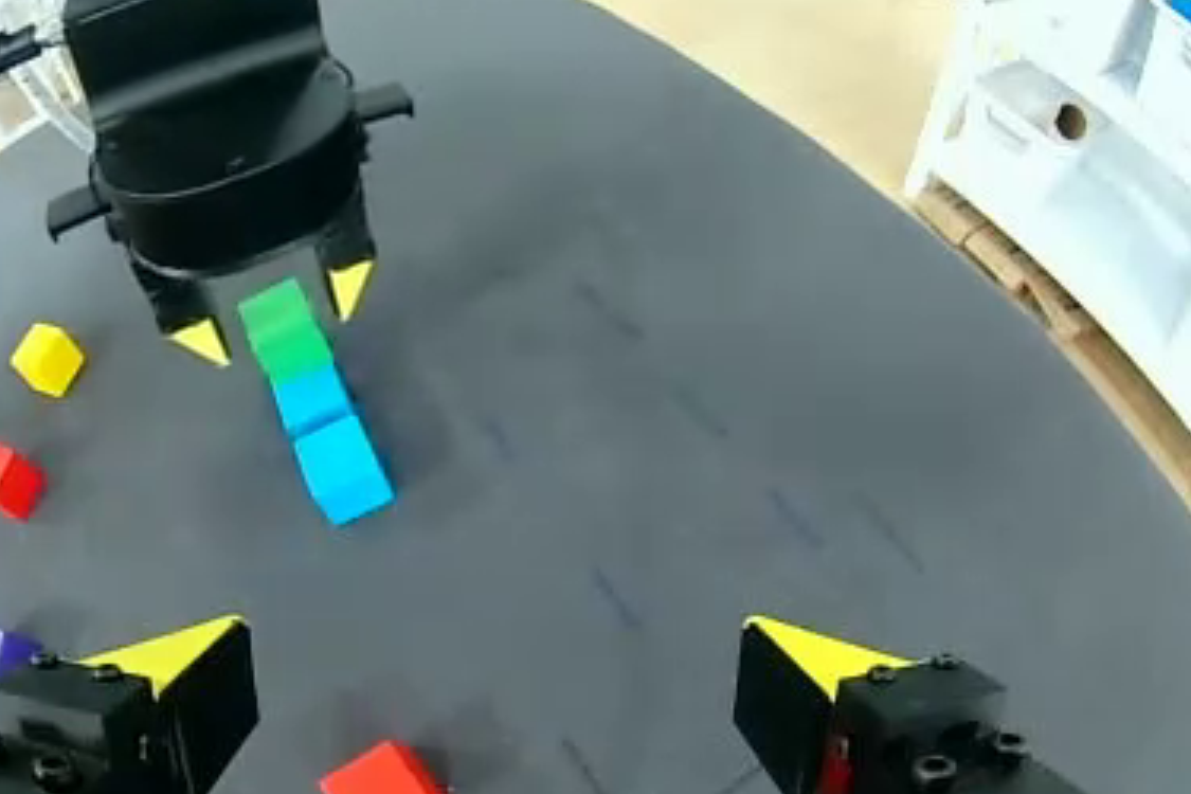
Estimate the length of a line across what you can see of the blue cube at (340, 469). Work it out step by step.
True span ~ 3.8 cm
Endpoints: (321, 430), (363, 513)
Span in the image = sqrt((363 - 321)**2 + (513 - 430)**2) = 93 px
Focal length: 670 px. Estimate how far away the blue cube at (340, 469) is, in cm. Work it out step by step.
Depth = focal length * true span / span in the image = 670 * 3.8 / 93 = 27.4 cm
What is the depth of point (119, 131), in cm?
14.3
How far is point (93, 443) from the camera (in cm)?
31.7
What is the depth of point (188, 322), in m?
0.25
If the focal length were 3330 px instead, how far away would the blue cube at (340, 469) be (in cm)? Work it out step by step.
Depth = focal length * true span / span in the image = 3330 * 3.8 / 93 = 136.1 cm
